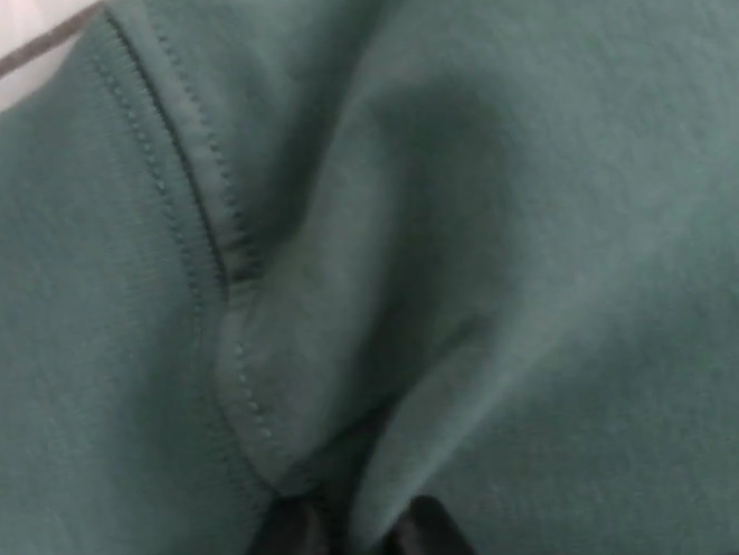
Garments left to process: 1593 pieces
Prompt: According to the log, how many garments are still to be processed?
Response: There are 1593 pieces left to process.

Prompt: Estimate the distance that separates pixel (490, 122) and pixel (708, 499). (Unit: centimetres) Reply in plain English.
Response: The Euclidean distance from pixel (490, 122) to pixel (708, 499) measures 5 centimetres.

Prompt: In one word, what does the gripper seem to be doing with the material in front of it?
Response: Grasping

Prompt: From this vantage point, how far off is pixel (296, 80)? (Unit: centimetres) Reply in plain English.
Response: The camera is separated from pixel (296, 80) by 12 centimetres.

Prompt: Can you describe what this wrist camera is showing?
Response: Green fabric with soft folds fills almost the whole view, with a stitched seam running down its left side. Two dark gripper tips are at the bottom edge, where the fabric bunches up between them. A bit of a pale surface with a brownish line shows in the top left corner.

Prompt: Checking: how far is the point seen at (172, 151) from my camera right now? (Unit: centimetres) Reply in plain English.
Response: Looking through the camera, the point seen at (172, 151) is about 12 centimetres away.

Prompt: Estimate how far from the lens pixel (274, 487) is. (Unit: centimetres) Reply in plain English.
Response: The distance from the camera to pixel (274, 487) comes out to 12 centimetres.

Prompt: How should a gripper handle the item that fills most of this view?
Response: Pinch a fold of the fabric gently and move it slowly so it doesn't snag or bunch up further.

